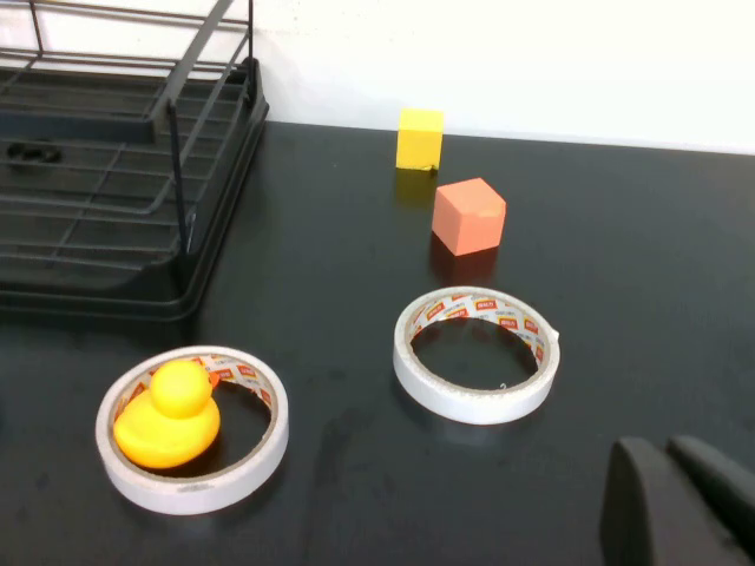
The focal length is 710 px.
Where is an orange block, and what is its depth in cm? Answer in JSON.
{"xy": [470, 211], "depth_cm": 47.2}
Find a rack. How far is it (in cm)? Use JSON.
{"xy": [124, 158], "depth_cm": 54.4}
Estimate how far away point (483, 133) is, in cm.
64.6
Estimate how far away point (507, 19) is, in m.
0.587
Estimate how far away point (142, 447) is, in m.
0.339
